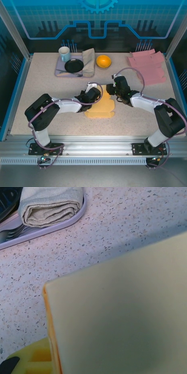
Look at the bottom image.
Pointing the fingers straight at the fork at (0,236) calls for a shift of 4 in left and 1 in up.
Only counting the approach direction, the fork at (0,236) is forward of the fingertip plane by 6 in.
